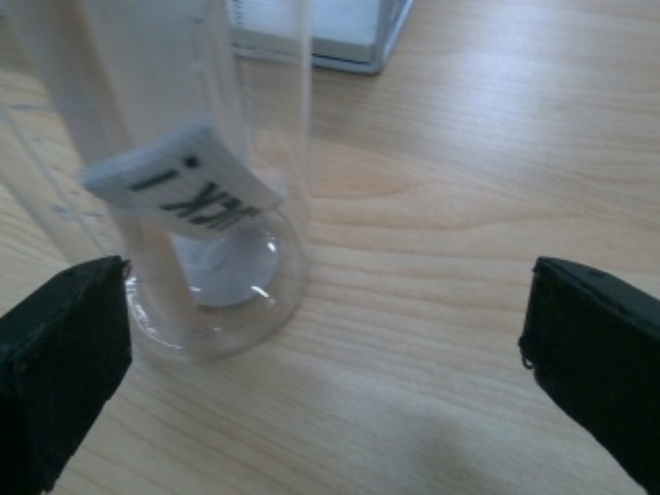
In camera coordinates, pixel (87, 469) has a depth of 12.4 cm.
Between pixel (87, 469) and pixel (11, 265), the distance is 8.9 cm.
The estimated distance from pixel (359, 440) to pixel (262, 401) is 3.1 cm.
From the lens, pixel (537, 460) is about 13.0 cm away.
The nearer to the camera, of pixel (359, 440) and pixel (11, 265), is pixel (359, 440).
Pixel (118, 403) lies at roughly 13.5 cm from the camera.
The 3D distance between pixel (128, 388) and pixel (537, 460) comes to 12.3 cm.
